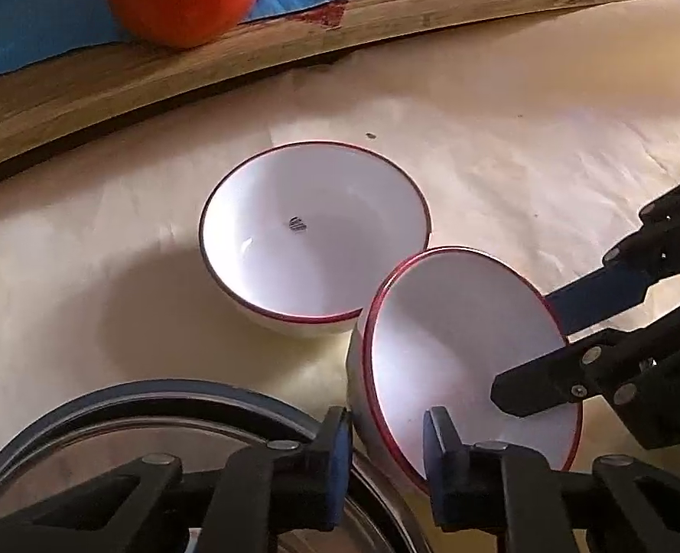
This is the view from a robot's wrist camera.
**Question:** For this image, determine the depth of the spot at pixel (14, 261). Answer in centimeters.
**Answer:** 24.1 centimeters

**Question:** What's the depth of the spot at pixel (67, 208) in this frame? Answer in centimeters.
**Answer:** 25.6 centimeters

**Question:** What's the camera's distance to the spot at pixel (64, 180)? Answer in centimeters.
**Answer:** 25.9 centimeters

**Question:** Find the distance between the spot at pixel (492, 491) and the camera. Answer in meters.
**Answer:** 0.095 meters

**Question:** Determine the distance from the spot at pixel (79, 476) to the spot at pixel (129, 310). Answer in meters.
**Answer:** 0.085 meters

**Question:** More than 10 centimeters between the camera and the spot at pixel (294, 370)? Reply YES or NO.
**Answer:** YES

